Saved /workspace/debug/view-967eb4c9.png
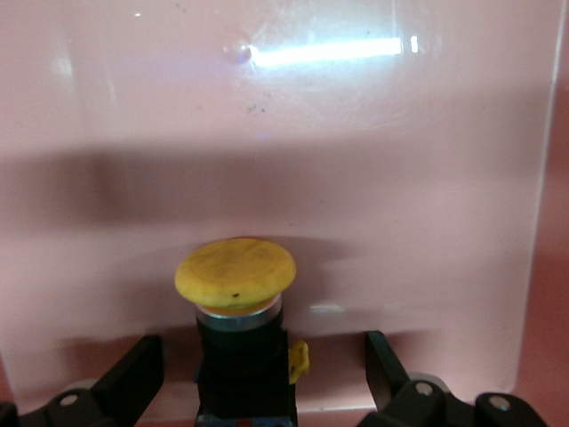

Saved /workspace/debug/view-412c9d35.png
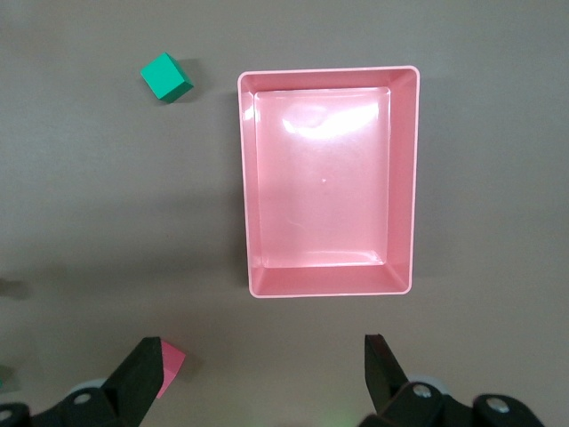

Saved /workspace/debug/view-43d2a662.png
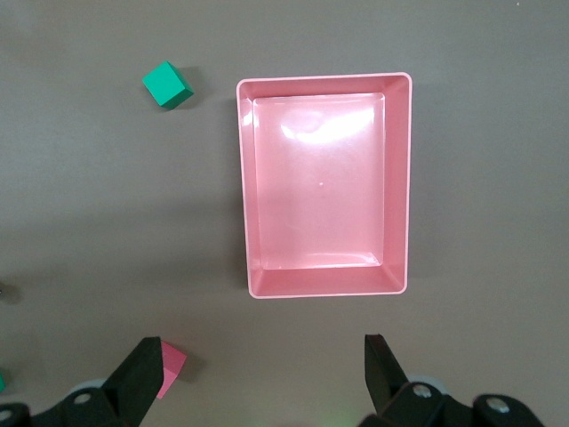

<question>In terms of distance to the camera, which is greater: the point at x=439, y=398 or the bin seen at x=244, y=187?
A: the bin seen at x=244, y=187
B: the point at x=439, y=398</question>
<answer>A: the bin seen at x=244, y=187</answer>
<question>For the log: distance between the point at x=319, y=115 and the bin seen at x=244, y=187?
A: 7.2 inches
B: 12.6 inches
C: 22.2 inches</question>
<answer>A: 7.2 inches</answer>
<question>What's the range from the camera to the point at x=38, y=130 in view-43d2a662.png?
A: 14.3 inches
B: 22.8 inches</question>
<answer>B: 22.8 inches</answer>
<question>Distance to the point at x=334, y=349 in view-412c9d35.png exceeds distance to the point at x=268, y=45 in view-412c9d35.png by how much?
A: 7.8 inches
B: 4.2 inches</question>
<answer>B: 4.2 inches</answer>
